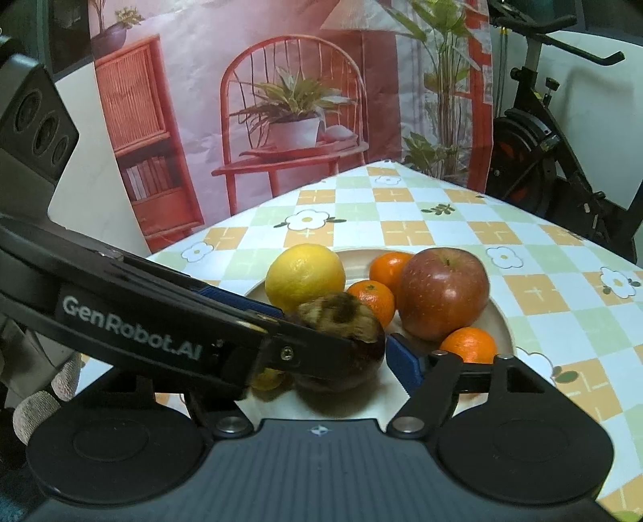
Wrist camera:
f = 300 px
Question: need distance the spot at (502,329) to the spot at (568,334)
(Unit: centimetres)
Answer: 8.4 centimetres

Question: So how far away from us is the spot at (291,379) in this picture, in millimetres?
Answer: 181 millimetres

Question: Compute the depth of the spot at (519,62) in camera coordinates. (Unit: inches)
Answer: 35.9 inches

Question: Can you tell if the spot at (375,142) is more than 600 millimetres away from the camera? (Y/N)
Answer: Y

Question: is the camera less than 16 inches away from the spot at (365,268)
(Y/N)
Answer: Y

